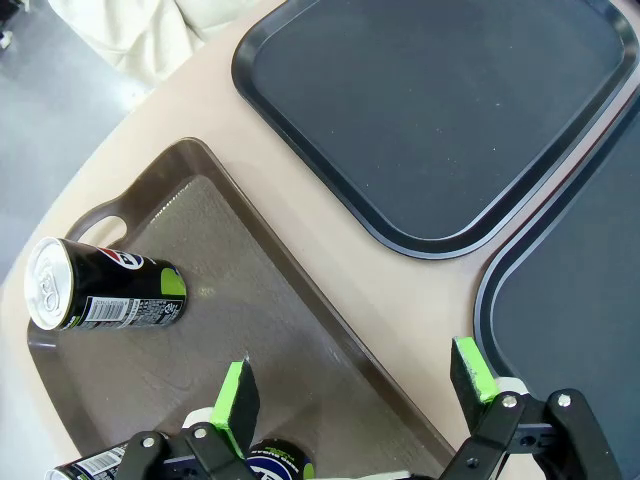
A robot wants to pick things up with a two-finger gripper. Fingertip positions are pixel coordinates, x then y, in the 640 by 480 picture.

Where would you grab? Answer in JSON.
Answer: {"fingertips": [[84, 345], [86, 227]]}

